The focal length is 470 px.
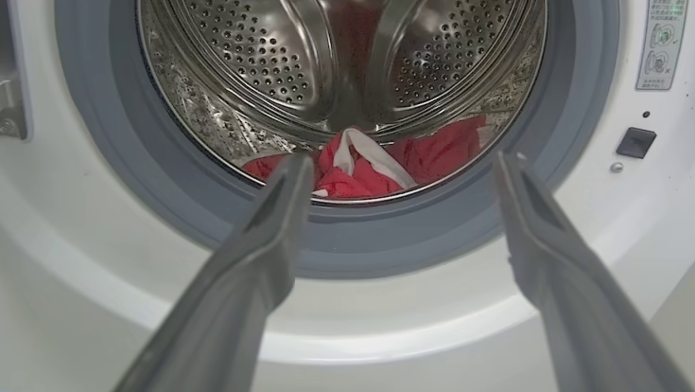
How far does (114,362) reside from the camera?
0.429 meters

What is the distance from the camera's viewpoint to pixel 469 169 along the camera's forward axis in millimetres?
412

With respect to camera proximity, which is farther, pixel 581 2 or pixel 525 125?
pixel 525 125

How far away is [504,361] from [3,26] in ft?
1.461

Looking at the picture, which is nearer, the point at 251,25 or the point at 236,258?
the point at 236,258

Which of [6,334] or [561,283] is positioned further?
[6,334]

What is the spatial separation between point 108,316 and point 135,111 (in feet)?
0.544

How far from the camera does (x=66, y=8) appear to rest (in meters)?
0.268

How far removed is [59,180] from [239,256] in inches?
12.20

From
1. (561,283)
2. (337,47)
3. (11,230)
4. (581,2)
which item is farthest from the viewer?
(337,47)

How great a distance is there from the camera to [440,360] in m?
0.426

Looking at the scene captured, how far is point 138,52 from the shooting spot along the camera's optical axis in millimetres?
346

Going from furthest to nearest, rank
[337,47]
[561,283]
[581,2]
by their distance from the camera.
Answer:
[337,47]
[581,2]
[561,283]

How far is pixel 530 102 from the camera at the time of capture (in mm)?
353

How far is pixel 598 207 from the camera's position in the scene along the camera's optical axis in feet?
1.132

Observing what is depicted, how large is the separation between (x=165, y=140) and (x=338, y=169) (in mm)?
186

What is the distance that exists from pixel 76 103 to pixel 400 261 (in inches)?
9.73

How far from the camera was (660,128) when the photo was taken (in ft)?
0.989

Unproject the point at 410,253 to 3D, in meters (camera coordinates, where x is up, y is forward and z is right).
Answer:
(-0.045, 0.373, 0.050)

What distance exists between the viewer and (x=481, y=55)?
67.8cm

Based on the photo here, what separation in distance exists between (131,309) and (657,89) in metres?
0.420

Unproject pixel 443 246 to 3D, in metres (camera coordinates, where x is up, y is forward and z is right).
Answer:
(-0.040, 0.368, 0.075)

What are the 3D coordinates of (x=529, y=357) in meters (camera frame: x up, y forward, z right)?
(-0.149, 0.428, 0.167)
